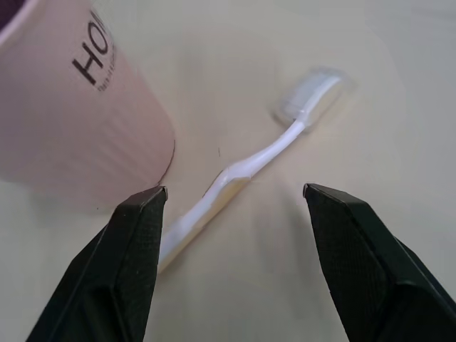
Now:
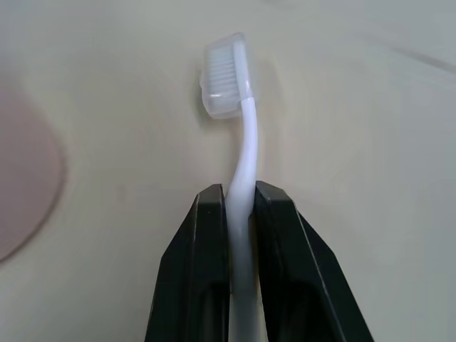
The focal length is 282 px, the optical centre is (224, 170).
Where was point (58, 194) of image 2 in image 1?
[176, 145]
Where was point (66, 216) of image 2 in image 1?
[184, 161]
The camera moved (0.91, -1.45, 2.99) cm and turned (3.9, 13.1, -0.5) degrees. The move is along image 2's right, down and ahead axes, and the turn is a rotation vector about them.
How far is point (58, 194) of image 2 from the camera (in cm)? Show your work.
In image 1: (176, 145)
Lens distortion: small
Corrected for the turn = (176, 145) rotated by (-3.9, -13.1, 0.5) degrees = (106, 163)
Shift in x = 106 - 58 = 48 px
Pixels from centre = 106 - 224 = -118 px
Depth = (focal length · move right - pixels from centre · move ahead) / shift = (282 · 0.91 - (-118) · 2.99) / 48 = (256.62 - (-352.82)) / 48 = 609.44 / 48 = 12.7 cm
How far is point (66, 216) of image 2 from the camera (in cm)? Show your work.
In image 1: (184, 161)
Lens distortion: small
Corrected for the turn = (184, 161) rotated by (-3.9, -13.1, 0.5) degrees = (115, 180)
Shift in x = 115 - 66 = 49 px
Pixels from centre = 115 - 224 = -109 px
Depth = (focal length · move right - pixels from centre · move ahead) / shift = (282 · 0.91 - (-109) · 2.99) / 49 = (256.62 - (-325.91)) / 49 = 582.53 / 49 = 11.9 cm
